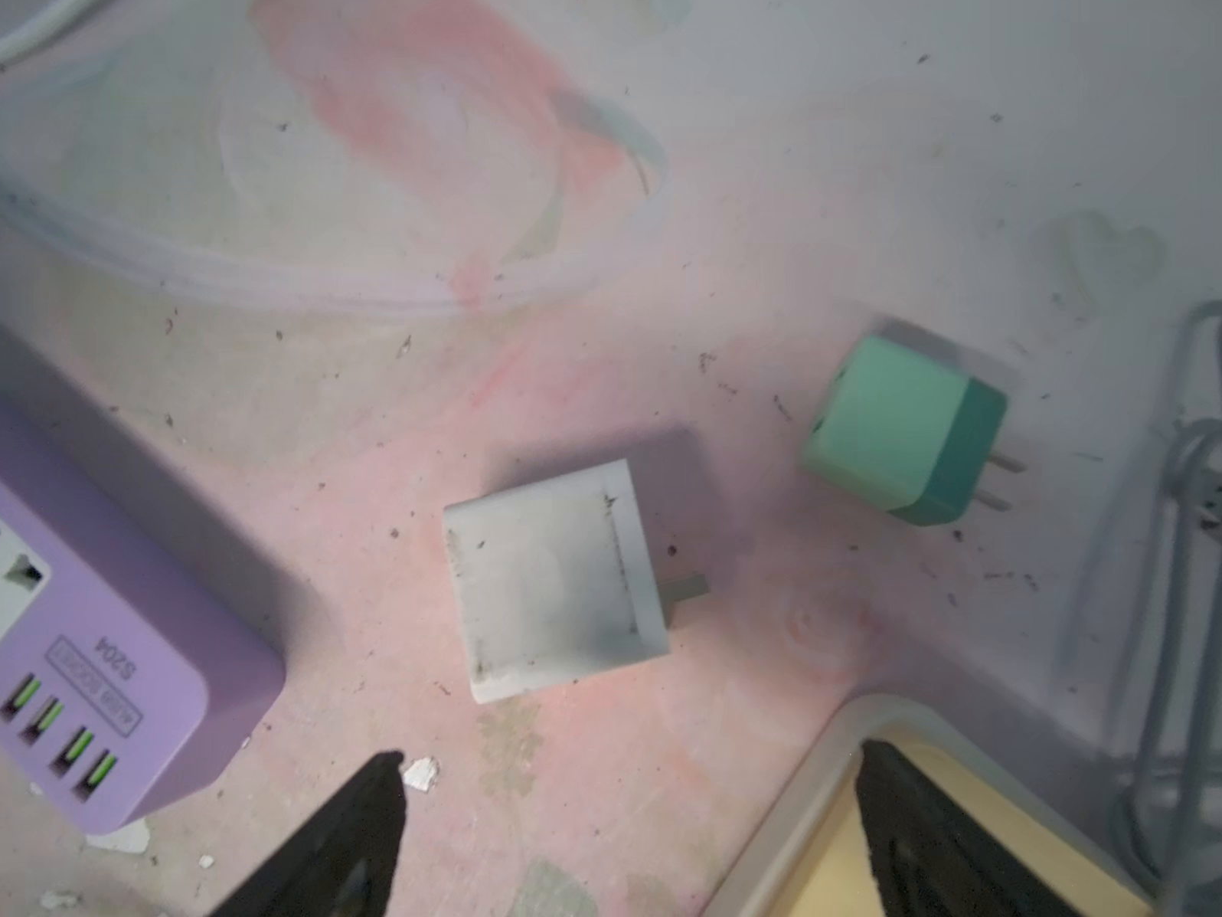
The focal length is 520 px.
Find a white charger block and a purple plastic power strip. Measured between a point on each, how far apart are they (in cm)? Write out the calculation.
White charger block: at (548, 548), depth: about 15.1 cm
Purple plastic power strip: at (161, 676), depth: about 14.8 cm
Difference in the image plane: about 11.6 cm
Depth difference = 15.1 - 14.8 = 0.3 cm
Straight-line distance = sqrt(difference in the image plane^2 + depth difference^2) = sqrt(11.6^2 + 0.3^2) = 11.6 cm
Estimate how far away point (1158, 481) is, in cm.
17.7
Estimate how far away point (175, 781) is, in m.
0.152
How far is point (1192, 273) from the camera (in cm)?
18.7
